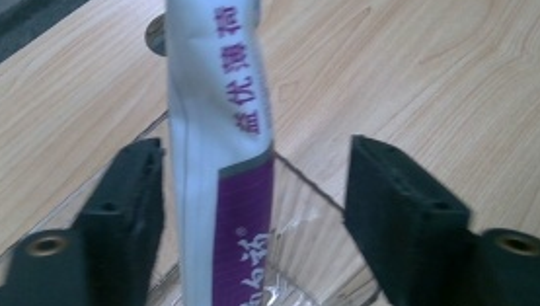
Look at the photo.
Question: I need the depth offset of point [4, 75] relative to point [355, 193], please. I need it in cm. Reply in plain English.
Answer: Point [4, 75] sits 19.2 cm further back.

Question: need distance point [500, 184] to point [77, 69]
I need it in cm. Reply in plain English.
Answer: That's roughly 28.9 cm.

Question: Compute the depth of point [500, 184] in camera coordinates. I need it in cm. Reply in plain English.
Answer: Around 26.6 cm.

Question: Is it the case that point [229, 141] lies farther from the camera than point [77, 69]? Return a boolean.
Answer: False

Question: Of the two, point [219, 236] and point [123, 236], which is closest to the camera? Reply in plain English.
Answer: Pretty sure it's point [123, 236].

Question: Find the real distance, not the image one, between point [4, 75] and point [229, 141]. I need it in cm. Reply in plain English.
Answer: I'd say 25.3 cm.

